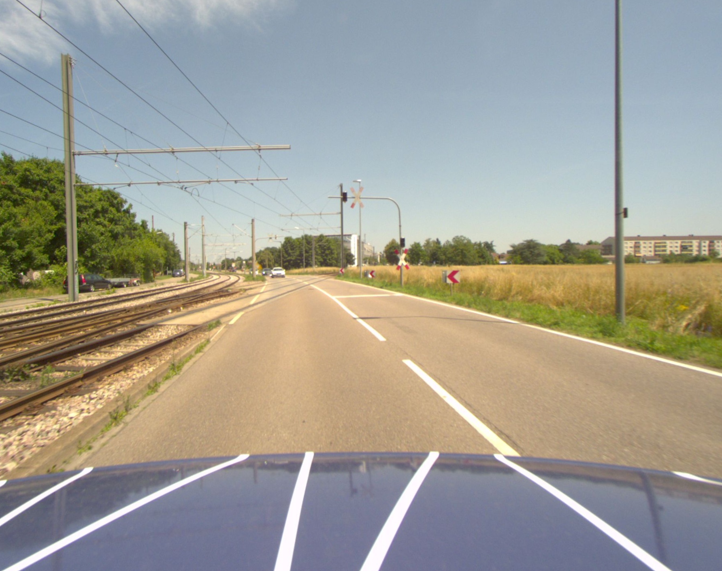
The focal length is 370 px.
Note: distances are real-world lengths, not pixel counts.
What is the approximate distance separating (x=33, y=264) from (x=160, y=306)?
15.6m

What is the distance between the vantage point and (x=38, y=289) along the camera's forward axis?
2406 centimetres

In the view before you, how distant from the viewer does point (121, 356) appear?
23.6 ft

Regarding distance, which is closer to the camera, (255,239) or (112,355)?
(112,355)

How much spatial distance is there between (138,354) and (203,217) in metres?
60.9

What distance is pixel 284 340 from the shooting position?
8.01 m

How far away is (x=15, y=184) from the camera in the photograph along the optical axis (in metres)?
28.7

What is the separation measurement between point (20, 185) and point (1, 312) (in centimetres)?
2404

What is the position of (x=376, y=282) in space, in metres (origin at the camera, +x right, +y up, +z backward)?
(0.91, 0.26, -27.54)

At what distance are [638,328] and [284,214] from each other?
38.3m

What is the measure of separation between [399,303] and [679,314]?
25.9 ft

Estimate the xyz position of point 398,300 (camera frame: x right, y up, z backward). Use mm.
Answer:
(1414, -606, -15818)

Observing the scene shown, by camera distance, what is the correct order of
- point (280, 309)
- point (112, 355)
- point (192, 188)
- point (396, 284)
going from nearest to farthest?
point (112, 355)
point (280, 309)
point (192, 188)
point (396, 284)

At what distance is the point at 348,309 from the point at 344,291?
8.96m

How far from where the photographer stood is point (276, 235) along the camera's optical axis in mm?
49030

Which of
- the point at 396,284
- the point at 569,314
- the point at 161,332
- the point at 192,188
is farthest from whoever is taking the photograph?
the point at 396,284

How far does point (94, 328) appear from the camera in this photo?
961 centimetres

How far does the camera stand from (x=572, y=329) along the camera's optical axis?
870cm

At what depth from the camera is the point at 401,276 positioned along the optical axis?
2642 cm

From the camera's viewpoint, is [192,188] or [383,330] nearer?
[383,330]

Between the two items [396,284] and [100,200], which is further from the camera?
[100,200]

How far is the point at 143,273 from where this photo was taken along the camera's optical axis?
42.5 meters

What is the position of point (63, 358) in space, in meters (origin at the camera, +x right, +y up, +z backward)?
(-5.54, -1.37, -6.20)
